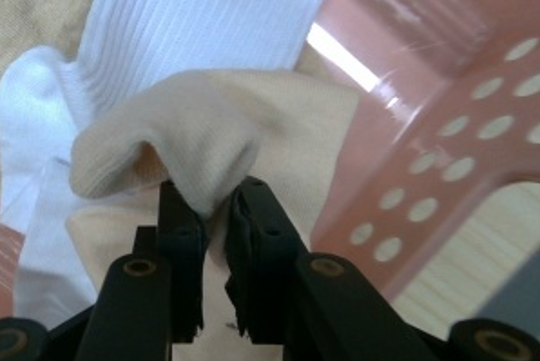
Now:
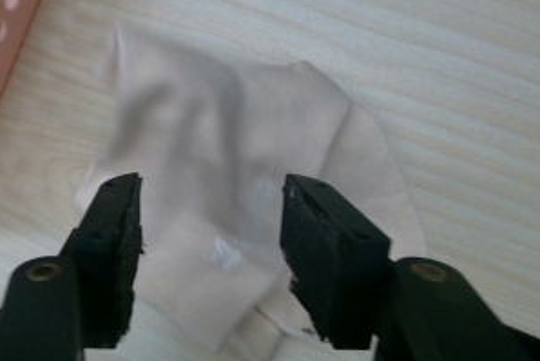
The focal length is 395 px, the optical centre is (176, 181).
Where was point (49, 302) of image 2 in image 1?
on the gripper
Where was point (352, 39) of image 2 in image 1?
out of view
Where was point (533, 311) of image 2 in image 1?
out of view
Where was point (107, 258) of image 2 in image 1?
on the gripper
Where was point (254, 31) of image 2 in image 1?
out of view
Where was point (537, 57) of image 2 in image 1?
out of view
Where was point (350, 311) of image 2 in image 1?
on the gripper
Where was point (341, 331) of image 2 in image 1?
on the gripper
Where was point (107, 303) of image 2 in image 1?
on the gripper
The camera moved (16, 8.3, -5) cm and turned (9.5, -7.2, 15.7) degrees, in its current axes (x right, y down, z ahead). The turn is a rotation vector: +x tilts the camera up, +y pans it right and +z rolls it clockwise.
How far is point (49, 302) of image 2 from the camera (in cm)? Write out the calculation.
Match in image 1: it moves with the camera, so can't triangulate
Estimated depth ≈ 6.2 cm
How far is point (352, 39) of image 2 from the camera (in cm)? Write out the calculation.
Match in image 1: out of view, so can't triangulate
Estimated depth ≈ 17.7 cm
